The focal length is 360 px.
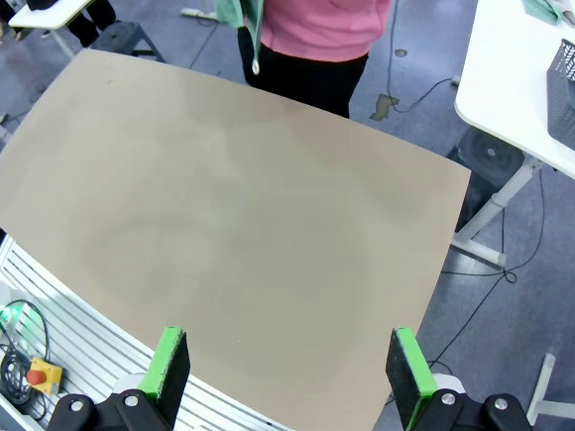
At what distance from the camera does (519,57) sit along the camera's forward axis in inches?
31.92

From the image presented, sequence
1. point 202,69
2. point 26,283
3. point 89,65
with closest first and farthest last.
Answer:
point 26,283 → point 89,65 → point 202,69

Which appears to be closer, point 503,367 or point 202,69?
point 503,367

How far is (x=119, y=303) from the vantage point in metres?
0.63

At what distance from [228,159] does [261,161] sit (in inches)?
2.76

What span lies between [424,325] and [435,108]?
1.16 metres

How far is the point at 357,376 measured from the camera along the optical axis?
55.4 cm

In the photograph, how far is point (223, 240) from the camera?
0.67 metres

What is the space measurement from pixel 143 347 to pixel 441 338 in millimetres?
1182

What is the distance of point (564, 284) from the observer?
1365mm

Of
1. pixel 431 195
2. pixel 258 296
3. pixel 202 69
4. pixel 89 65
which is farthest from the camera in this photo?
pixel 202 69

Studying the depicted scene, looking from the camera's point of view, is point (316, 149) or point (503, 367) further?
point (503, 367)

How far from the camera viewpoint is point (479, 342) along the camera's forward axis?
1328 mm

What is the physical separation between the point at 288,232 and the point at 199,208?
18.5cm

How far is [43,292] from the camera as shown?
2.625ft

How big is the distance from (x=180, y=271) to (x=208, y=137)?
0.30 metres

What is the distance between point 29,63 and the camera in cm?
241.9

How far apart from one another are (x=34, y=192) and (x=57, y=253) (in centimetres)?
20.8

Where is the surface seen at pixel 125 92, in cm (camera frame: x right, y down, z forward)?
(-42.9, -33.0, 85.1)

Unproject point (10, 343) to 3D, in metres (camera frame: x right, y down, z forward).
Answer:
(-0.758, 0.337, 0.723)

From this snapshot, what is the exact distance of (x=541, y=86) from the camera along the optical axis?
0.77 meters

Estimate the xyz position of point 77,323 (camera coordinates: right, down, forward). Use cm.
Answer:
(-52.4, 26.3, 76.1)

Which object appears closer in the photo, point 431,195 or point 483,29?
point 431,195
